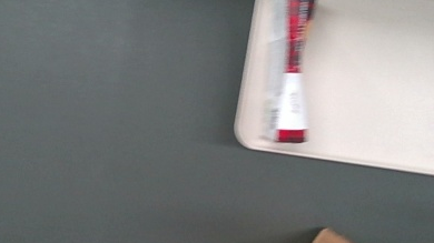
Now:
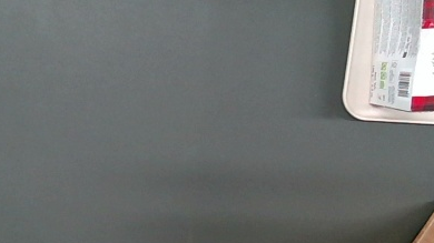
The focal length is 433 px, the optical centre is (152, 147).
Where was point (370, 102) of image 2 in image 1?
[259, 134]
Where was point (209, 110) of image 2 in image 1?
[119, 129]
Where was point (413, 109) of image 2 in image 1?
[280, 140]
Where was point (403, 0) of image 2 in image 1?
[279, 48]
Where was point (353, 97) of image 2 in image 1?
[246, 128]
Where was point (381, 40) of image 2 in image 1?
[268, 81]
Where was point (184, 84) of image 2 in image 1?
[98, 105]
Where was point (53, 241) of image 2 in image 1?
out of view
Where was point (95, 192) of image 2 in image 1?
[15, 193]
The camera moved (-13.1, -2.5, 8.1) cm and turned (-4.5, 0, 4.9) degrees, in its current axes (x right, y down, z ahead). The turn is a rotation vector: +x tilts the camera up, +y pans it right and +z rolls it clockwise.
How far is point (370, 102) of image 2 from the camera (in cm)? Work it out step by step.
Same point in image 1: (259, 134)
Lens distortion: small
Without the rotation = (259, 134) rotated by (4.5, 0, -4.9) degrees = (257, 91)
Disparity in x = 257 - 370 = -113 px
Pixels from centre = 257 - 152 = 105 px
Depth = (focal length · move right - pixels from centre · move ahead) / disparity = (433 · (-13.1) - 105 · 8.1) / (-113) = (-5672.3 - 850.5) / (-113) = -6522.8 / (-113) = 57.7 cm
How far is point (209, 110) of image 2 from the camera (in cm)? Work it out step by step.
Same point in image 1: (119, 129)
Lens distortion: small
Without the rotation = (119, 129) rotated by (4.5, 0, -4.9) degrees = (116, 98)
Disparity in x = 116 - 209 = -93 px
Pixels from centre = 116 - 152 = -36 px
Depth = (focal length · move right - pixels from centre · move ahead) / disparity = (433 · (-13.1) - (-36) · 8.1) / (-93) = (-5672.3 - (-291.6)) / (-93) = -5380.7 / (-93) = 57.9 cm
